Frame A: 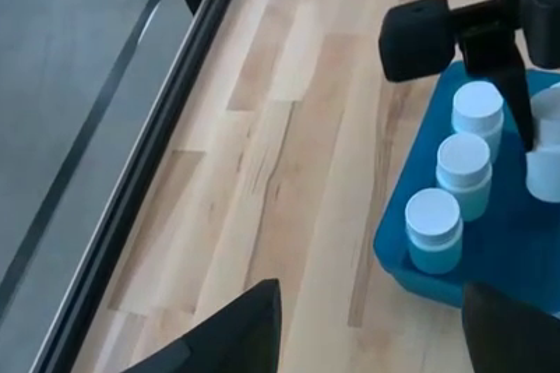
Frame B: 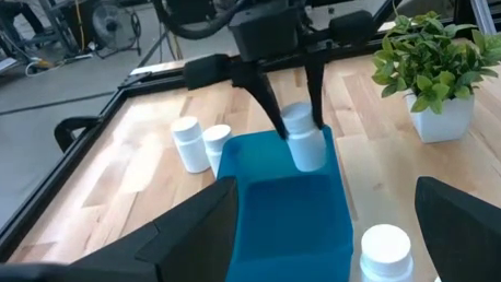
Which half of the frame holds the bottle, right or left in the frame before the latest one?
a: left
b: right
b: right

